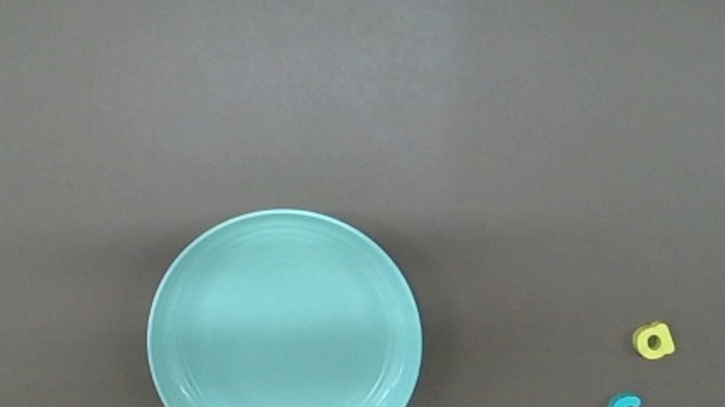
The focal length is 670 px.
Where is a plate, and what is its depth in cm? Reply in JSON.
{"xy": [286, 322], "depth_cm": 49.7}
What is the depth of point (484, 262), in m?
0.487
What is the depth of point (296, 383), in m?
0.502
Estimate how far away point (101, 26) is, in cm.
48.1
